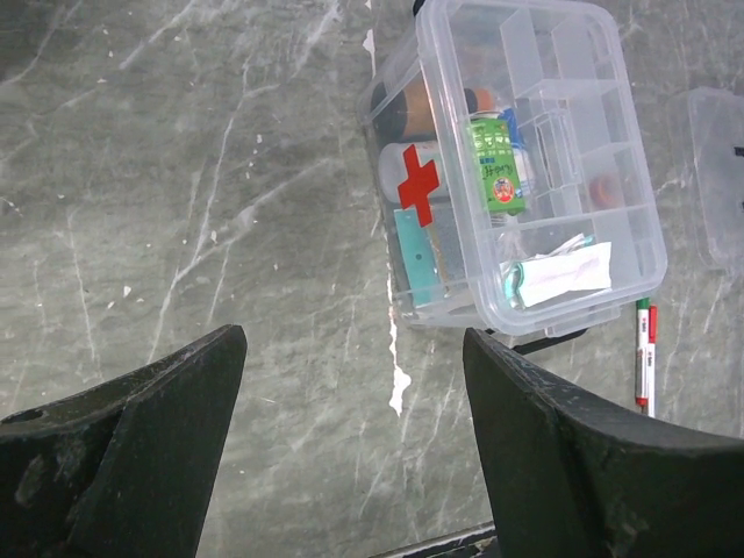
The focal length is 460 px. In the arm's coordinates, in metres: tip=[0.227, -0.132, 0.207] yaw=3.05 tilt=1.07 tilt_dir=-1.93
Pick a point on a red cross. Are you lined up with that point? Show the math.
Red cross: pixel (422, 180)
Where the gripper would land if lowered vertically: (261, 342)
Offset right in the image ≈ 0.093 m
Offset up in the image ≈ 0.110 m
Image right, in the arm's axes = (cos(yaw), sin(yaw)) = (cos(3.05), sin(3.05)) = (-0.996, 0.091)
Image up, in the arm's axes = (-sin(yaw), cos(yaw)) = (-0.091, -0.996)
Move = offset right · image right + offset up · image up = 0.093 · (-0.996, 0.091) + 0.110 · (-0.091, -0.996) = (-0.103, -0.101) m
Target = tip + move = (0.227, -0.132) + (-0.103, -0.101) = (0.124, -0.233) m
Distance to move = √((-0.103)² + (-0.101)²) = 0.144 m
Lined up (within 0.02 m)? 0.144 ≥ 0.02, so no
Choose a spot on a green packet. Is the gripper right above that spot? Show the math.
Green packet: pixel (494, 151)
Where the gripper would land if lowered vertically: (261, 342)
Offset right in the image ≈ 0.110 m
Offset up in the image ≈ 0.112 m
Image right, in the arm's axes = (cos(yaw), sin(yaw)) = (cos(3.05), sin(3.05)) = (-0.996, 0.091)
Image up, in the arm's axes = (-sin(yaw), cos(yaw)) = (-0.091, -0.996)
Move = offset right · image right + offset up · image up = 0.110 · (-0.996, 0.091) + 0.112 · (-0.091, -0.996) = (-0.120, -0.102) m
Target = tip + move = (0.227, -0.132) + (-0.120, -0.102) = (0.107, -0.234) m
Distance to move = √((-0.120)² + (-0.102)²) = 0.157 m
Lined up (within 0.02 m)? 0.157 ≥ 0.02, so no
